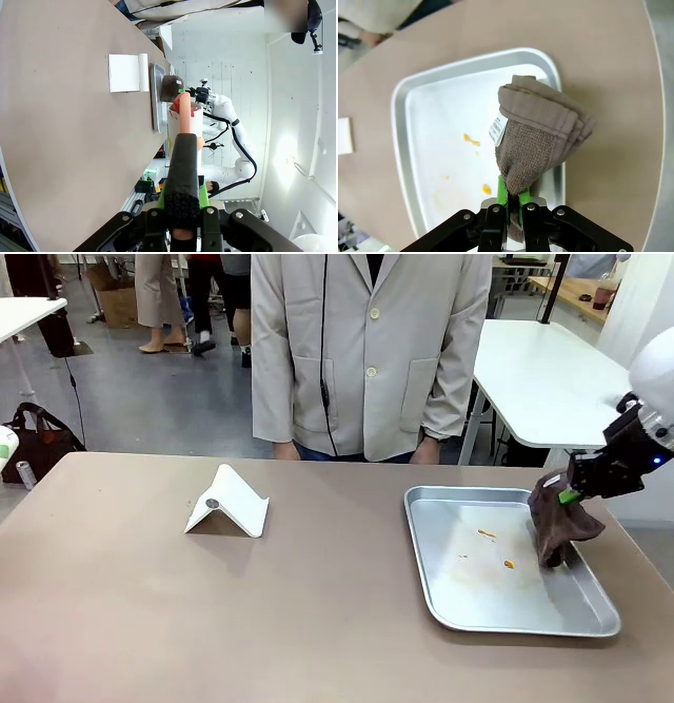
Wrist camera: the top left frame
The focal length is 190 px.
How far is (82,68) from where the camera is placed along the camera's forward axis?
35.4 centimetres

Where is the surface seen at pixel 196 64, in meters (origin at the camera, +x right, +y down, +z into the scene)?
(0.569, -1.306, 3.696)

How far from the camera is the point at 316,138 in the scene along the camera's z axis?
188.9 cm

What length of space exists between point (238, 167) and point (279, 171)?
8.264 feet

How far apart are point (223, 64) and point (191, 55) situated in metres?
0.664

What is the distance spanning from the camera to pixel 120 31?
20.95 inches

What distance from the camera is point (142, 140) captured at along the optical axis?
77.0 centimetres

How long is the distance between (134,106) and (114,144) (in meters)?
0.203

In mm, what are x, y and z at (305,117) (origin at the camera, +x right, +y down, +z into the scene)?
(1902, -151, 2165)

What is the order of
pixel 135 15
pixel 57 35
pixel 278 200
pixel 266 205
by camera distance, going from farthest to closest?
pixel 266 205
pixel 278 200
pixel 135 15
pixel 57 35

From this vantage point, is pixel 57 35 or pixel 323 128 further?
pixel 323 128

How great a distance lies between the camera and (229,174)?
112.1 centimetres

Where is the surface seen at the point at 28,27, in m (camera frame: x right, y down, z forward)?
(-0.203, -0.147, 0.195)

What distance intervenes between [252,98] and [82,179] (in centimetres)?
379.5

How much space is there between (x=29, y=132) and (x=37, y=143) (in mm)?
23

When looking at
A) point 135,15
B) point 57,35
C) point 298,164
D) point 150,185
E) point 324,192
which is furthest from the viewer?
point 298,164

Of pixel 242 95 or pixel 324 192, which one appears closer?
pixel 324 192

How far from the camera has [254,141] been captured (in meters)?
3.712

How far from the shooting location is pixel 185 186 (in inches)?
4.29

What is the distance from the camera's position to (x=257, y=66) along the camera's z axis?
3.416m

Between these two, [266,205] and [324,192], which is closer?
[324,192]

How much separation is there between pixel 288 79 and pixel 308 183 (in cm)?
164.9

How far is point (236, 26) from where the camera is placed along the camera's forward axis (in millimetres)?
3094
